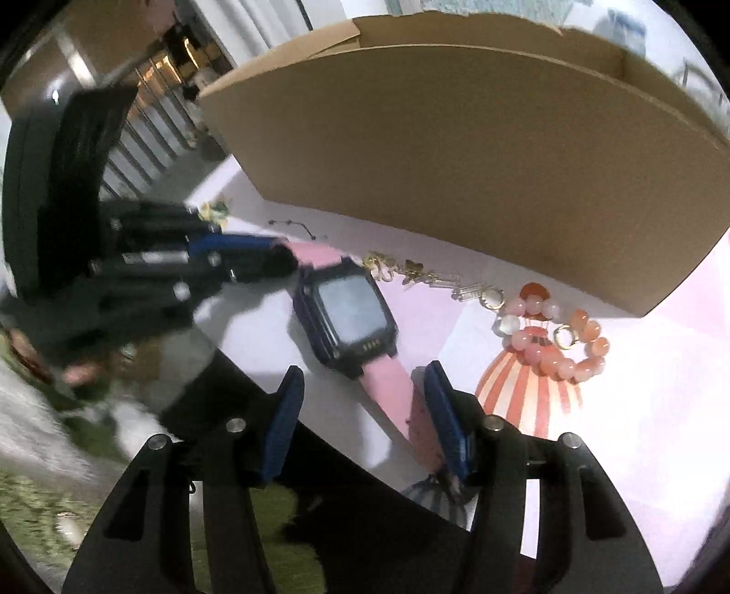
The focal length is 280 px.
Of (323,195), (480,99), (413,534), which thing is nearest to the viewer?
(480,99)

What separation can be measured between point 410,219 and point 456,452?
12.6 centimetres

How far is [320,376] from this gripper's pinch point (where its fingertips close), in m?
0.025

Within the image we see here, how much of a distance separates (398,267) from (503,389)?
86 mm

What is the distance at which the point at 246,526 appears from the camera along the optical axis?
42mm

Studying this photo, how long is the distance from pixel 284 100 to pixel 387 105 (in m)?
0.055

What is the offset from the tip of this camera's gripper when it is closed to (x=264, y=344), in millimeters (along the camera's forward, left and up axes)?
(30, 59, 11)

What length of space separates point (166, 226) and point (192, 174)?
1838 mm

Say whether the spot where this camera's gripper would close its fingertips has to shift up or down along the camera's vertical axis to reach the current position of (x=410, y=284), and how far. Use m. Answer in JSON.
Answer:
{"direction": "up", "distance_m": 0.046}

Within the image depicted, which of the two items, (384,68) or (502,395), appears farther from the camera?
(502,395)

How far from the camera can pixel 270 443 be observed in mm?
70

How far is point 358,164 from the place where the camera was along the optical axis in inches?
5.18

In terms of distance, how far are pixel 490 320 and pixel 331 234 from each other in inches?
4.49

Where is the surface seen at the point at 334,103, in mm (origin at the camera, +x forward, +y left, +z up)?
(99, 12, 85)

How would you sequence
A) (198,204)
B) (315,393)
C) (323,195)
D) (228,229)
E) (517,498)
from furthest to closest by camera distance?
(198,204) → (228,229) → (323,195) → (315,393) → (517,498)

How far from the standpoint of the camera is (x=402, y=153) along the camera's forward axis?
11.0 cm

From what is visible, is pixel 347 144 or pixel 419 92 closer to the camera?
pixel 419 92

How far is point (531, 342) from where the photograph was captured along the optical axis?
0.114m

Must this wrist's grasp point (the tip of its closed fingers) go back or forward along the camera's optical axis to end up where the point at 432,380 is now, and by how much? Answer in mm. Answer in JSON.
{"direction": "back", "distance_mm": 30}

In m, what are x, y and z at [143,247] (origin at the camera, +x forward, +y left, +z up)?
(0.122, 0.123, 0.030)

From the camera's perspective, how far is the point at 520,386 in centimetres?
11.0

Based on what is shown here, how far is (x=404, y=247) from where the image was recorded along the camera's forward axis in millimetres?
162

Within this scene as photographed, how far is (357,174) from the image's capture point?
0.139 metres

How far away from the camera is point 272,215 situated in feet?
0.693

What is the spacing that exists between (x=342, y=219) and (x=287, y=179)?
0.160 ft

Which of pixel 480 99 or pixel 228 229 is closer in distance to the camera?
pixel 480 99

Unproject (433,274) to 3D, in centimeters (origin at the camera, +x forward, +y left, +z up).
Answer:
(14.9, -3.9, 1.5)
